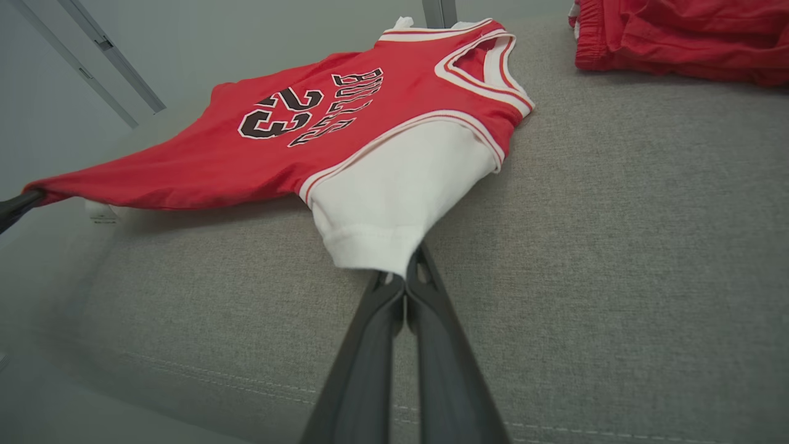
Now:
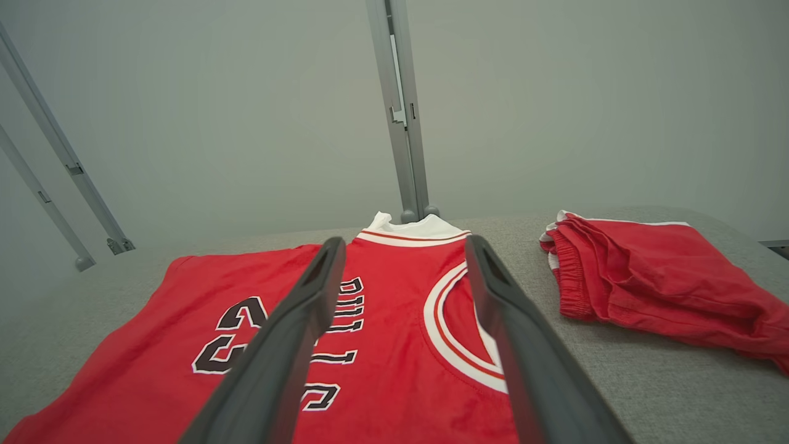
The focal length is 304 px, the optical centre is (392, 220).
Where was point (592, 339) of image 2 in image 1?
[604, 83]
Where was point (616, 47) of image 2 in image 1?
out of view
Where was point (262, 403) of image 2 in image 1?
on the gripper
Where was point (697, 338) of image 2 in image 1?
[714, 65]
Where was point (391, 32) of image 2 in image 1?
out of view
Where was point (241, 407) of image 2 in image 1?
on the gripper
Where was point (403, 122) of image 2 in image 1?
out of view
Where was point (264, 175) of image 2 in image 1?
[281, 16]
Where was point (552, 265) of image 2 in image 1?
[578, 34]
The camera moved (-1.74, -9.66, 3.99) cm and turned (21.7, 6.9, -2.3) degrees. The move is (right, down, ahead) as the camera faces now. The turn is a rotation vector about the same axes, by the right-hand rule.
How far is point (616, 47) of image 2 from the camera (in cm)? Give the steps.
In image 1: out of view, so can't triangulate
Depth ≈ 56.3 cm
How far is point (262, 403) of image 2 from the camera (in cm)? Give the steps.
In image 1: it moves with the camera, so can't triangulate
Depth ≈ 5.6 cm
